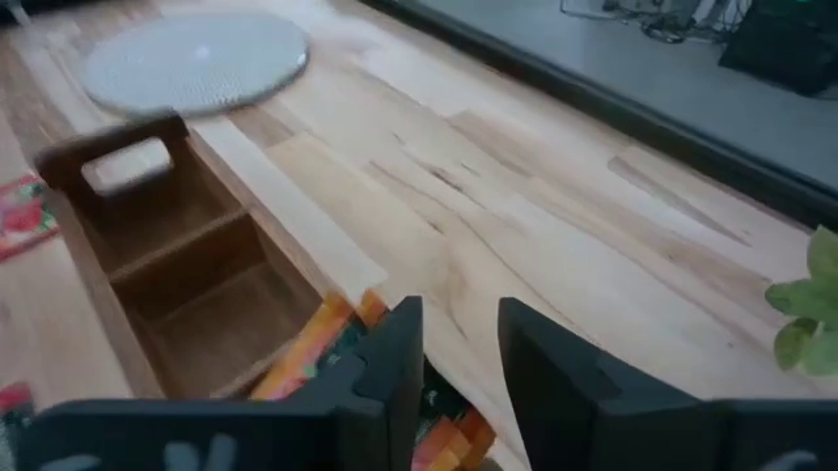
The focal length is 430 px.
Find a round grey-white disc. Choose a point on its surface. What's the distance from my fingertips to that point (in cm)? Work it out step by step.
Where the fingertips would meet: at (462, 311), depth ~ 10.9 cm
Round grey-white disc: at (199, 64), depth ~ 37.8 cm
Forward = object depth - fingertip depth = 37.8 - 10.9 = 26.9 cm
Right of the fingertips ~ -20.8 cm
Down from the fingertips ~ -17.4 cm
Straight-line distance = sqrt(forward**2 + right**2 + down**2) = sqrt(26.9**2 + (-20.8)**2 + (-17.4)**2) = 38.2 cm
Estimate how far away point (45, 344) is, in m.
0.206
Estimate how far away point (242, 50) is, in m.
0.398
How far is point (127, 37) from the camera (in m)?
0.412
